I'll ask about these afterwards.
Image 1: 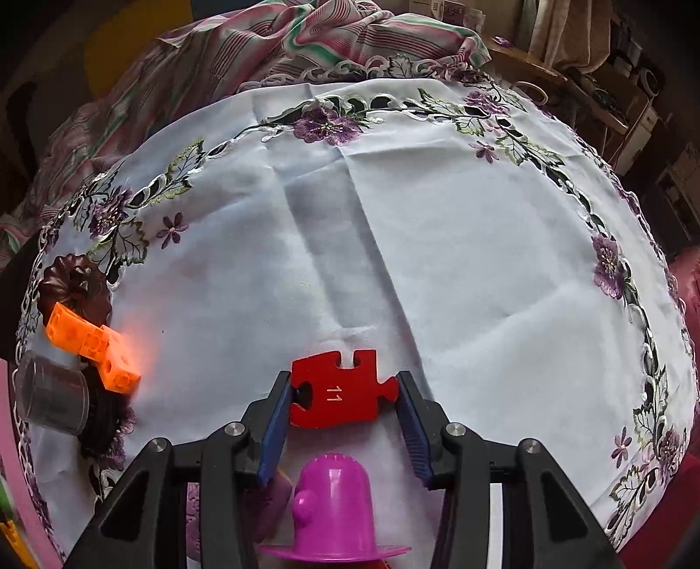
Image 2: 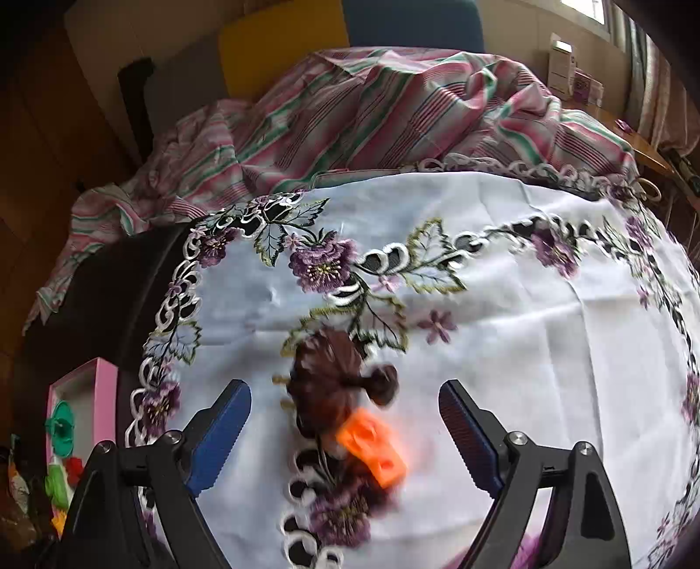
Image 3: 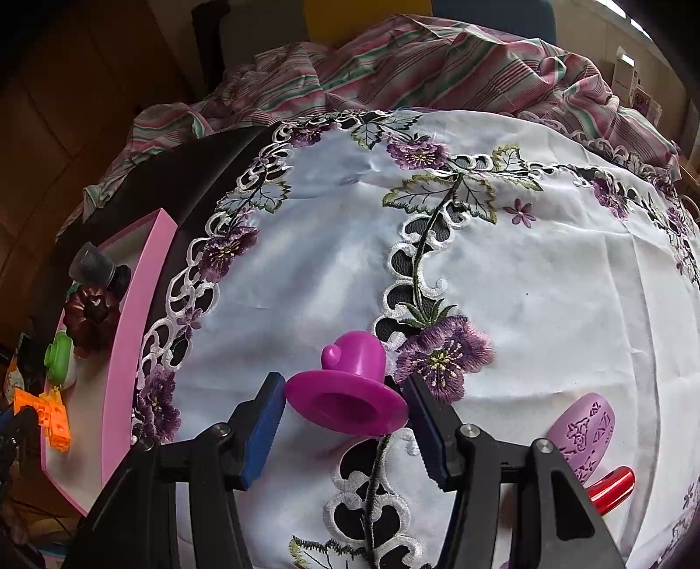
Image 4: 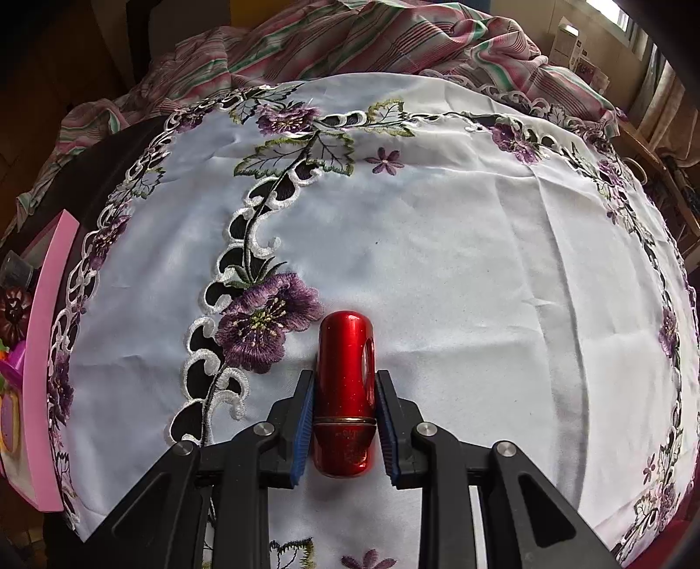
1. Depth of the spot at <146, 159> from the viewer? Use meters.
0.209
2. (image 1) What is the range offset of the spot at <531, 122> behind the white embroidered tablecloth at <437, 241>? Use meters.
0.067
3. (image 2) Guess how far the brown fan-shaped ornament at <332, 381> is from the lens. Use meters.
0.141
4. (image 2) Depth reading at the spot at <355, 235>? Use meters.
0.253
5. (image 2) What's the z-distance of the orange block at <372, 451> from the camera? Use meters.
0.111
